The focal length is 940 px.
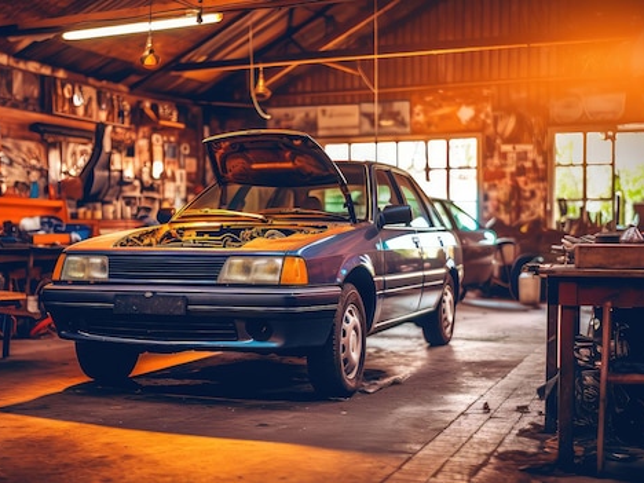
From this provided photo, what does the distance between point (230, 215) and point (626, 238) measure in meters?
2.93

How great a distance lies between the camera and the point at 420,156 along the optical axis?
60.0 feet

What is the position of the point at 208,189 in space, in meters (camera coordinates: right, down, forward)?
(-0.90, -0.42, 7.48)

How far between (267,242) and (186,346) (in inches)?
32.5

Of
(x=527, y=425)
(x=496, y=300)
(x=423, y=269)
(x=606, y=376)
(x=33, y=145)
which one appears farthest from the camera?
(x=496, y=300)

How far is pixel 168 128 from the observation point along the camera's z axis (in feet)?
55.6

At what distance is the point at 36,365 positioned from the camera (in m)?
7.72

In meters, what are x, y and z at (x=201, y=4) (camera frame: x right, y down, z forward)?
(-1.32, -2.60, 10.33)

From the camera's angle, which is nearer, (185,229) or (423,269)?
(185,229)

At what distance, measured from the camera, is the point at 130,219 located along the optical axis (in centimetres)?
1488

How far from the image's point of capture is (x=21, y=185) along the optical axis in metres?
12.8

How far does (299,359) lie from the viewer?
8.33m

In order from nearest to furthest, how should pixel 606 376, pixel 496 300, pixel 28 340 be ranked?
pixel 606 376, pixel 28 340, pixel 496 300

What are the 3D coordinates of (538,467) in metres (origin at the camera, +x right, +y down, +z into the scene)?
(0.99, 1.03, 4.36)

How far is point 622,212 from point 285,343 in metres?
12.6

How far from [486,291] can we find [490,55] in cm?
470

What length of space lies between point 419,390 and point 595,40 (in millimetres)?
8453

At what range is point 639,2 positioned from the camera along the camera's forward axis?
56.4 ft

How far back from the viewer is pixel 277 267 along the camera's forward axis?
578 cm

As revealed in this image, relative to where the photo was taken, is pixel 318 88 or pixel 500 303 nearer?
pixel 500 303

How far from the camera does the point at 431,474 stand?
4214mm

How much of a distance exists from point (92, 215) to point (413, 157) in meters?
6.80

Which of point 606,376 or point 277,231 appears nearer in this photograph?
point 606,376
